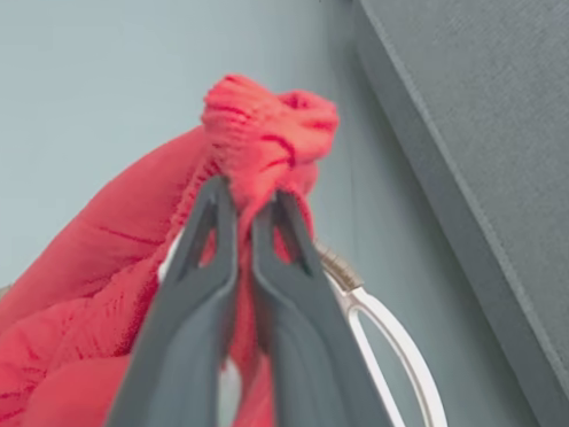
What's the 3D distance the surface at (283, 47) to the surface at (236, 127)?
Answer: 0.550 metres
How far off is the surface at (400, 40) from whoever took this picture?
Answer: 0.476 metres
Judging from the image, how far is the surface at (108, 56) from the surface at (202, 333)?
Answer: 0.525 metres
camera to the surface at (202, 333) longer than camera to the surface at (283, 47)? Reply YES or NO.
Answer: NO
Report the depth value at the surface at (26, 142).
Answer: 0.478 metres
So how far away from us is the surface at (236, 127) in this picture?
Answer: 0.092 metres
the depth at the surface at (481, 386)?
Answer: 0.533 metres
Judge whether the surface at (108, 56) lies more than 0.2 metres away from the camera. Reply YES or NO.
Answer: YES
